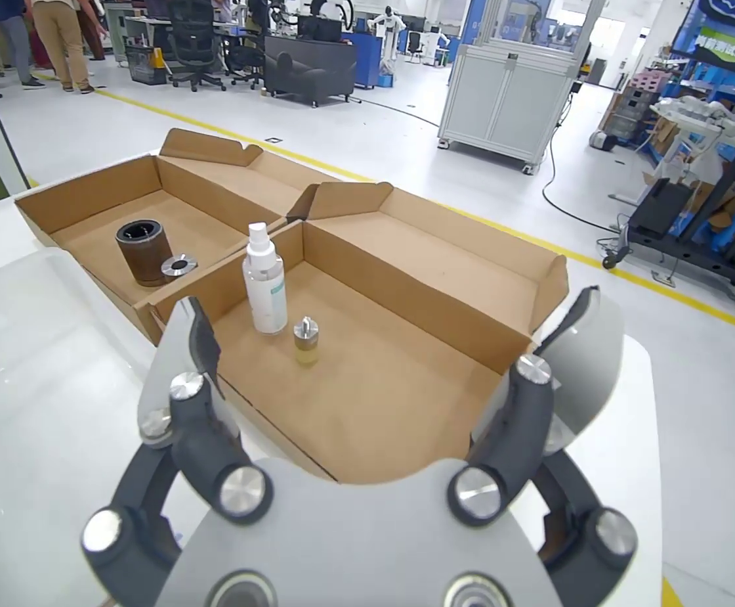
Operator: Could you estimate how far pixel column 642, row 328 is from the camera, in centimetres? Number only.
Robot: 139
Operator: So how far is pixel column 333, row 161 from pixel column 596, row 94, in centimetres? Number only.
Robot: 542
Operator: What's the distance to pixel column 620, row 51 from the camera position, in centimetres? Number only.
Robot: 394
Operator: How far back from the lens is pixel column 651, row 387, in centimetres? Number only.
Robot: 38
